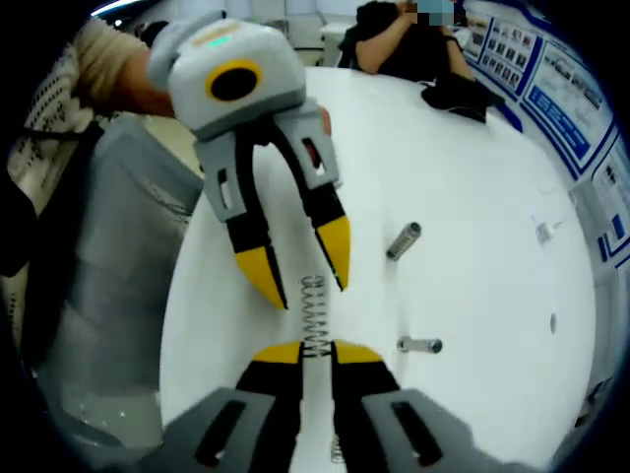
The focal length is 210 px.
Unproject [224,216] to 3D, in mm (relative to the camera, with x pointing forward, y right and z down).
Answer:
(121, -59, -17)

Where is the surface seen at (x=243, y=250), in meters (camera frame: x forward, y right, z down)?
(0.125, -0.047, 0.005)

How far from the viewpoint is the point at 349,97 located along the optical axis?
35.3 cm

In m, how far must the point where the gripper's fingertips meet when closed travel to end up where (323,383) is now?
0.069

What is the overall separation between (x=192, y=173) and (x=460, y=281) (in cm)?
36.2

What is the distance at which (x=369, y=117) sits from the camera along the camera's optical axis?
31.6cm

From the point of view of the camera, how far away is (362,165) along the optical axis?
0.260 meters

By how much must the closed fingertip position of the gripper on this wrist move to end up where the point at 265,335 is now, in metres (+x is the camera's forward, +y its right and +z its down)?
(0.046, -0.052, 0.022)

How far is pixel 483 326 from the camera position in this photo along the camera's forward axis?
17.1 cm

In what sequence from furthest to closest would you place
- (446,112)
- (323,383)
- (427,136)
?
(446,112) → (427,136) → (323,383)

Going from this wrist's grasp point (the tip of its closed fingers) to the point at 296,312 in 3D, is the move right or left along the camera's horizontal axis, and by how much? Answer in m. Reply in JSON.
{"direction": "left", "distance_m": 0.024}

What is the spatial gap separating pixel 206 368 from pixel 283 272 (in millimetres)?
128

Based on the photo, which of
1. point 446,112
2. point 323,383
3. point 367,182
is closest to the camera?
point 323,383

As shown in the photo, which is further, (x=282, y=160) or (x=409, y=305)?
(x=282, y=160)

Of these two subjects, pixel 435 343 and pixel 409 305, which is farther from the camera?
pixel 409 305

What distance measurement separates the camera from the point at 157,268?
0.714 feet

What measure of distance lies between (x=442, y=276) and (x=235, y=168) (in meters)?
0.222

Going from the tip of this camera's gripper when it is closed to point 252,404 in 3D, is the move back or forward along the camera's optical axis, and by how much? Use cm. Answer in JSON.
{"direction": "back", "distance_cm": 7.8}

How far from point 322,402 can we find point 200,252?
0.645 feet

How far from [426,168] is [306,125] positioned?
0.229 metres

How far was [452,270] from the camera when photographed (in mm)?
201

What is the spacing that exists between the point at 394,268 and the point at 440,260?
61mm

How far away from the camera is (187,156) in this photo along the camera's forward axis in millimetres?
1366

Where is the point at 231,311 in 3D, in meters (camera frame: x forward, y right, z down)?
(0.179, -0.083, 0.065)

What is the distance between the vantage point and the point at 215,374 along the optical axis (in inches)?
5.94

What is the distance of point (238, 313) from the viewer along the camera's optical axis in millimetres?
178

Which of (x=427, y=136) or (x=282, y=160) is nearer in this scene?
(x=282, y=160)
